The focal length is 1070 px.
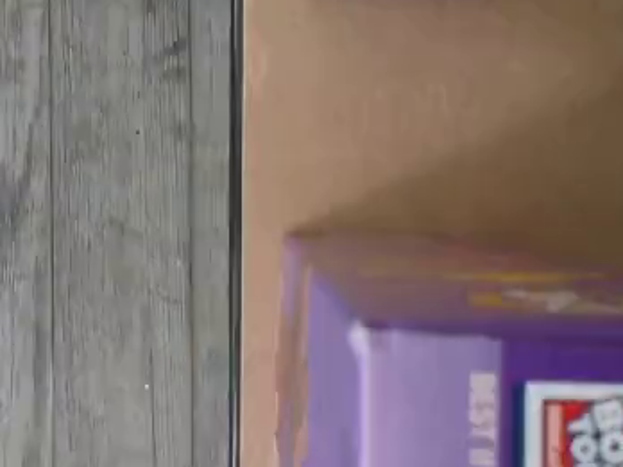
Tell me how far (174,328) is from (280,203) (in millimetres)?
87

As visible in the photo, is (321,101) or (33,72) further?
(33,72)

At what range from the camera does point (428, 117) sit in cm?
30.0

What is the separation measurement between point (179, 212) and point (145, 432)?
7.6 cm

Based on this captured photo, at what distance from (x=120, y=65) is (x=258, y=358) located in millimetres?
120

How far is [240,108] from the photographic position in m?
0.304

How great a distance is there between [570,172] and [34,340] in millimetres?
182

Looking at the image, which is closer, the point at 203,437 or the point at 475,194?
the point at 475,194

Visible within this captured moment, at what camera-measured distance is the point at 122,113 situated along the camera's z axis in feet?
1.181

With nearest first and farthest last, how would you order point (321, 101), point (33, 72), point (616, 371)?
point (616, 371), point (321, 101), point (33, 72)

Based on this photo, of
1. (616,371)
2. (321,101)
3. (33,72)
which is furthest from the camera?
(33,72)

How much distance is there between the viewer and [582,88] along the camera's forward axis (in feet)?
0.993

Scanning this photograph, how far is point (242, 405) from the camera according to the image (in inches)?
11.94

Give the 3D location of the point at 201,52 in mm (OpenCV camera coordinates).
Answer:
(-37, -61, 362)

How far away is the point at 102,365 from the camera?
36.3 cm

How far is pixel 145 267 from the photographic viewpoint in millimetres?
363

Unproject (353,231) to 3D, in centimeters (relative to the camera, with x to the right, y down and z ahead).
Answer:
(1.2, -0.1, 29.9)

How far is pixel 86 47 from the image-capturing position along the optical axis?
35.8 centimetres

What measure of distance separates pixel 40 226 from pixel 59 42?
0.205 ft

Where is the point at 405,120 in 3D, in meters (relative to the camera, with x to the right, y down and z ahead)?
(0.026, -0.031, 0.299)

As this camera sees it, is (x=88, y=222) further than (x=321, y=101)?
Yes

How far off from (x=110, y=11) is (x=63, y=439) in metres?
0.146

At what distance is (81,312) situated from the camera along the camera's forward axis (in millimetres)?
362
